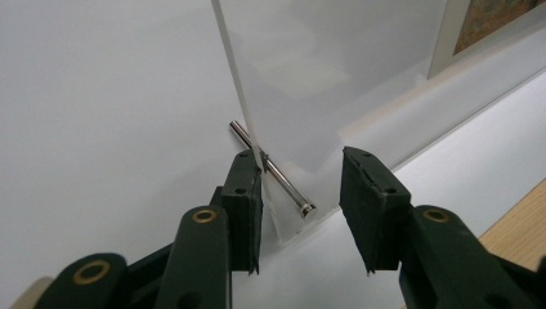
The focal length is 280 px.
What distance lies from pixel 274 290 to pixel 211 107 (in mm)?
102

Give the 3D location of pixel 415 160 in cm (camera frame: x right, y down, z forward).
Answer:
(7.8, 0.3, 15.2)

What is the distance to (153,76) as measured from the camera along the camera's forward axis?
17.2cm

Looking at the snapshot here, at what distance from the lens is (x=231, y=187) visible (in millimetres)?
78

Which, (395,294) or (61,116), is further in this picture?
(61,116)

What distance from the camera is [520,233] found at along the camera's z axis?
0.135 m

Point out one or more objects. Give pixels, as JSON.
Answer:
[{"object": "steel standoff pin", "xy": [273, 170]}]

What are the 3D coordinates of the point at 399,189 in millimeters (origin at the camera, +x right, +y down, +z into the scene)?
(33, 9, 73)

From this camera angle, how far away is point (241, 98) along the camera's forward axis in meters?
0.162

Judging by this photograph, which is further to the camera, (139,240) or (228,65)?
(228,65)

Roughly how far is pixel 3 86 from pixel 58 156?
6.9 centimetres

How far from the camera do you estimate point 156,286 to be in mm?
62

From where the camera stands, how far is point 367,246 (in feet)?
0.259

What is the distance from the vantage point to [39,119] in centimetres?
15.5

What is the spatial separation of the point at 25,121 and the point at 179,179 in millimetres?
98

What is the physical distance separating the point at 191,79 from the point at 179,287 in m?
0.146

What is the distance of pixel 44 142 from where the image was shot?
14.7 centimetres

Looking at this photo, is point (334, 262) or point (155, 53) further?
point (155, 53)
